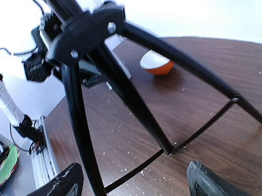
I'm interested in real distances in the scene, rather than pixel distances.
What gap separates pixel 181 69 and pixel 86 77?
0.997ft

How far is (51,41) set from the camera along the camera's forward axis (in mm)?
162

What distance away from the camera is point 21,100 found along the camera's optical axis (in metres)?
0.618

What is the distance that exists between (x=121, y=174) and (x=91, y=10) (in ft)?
2.884

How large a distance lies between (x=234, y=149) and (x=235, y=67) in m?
0.236

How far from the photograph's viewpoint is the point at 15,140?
0.605m

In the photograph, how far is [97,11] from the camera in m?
0.083

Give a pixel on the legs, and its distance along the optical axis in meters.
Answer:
(135,106), 0.145 meters

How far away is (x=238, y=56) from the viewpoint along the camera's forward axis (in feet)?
1.072

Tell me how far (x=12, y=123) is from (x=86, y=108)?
34.6 centimetres

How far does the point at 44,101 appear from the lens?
70.8 centimetres

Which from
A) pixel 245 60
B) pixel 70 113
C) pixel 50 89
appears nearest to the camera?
pixel 70 113

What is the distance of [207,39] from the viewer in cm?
45.4

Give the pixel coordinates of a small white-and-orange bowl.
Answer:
(157,65)

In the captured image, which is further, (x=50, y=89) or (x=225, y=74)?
(x=50, y=89)

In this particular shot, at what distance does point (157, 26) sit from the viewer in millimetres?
617

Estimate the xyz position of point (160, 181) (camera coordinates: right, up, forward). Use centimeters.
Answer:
(5.2, -16.0, 22.7)

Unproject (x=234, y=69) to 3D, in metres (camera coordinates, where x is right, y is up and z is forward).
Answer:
(0.278, 0.075, 0.307)

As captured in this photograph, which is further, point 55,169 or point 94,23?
point 55,169
